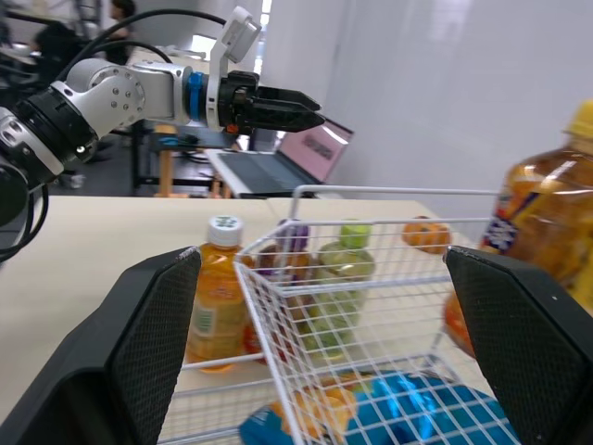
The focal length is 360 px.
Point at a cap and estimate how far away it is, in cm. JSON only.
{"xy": [225, 229], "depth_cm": 30.3}
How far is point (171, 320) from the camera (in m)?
0.078
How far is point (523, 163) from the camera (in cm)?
20.3
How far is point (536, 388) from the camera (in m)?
0.066
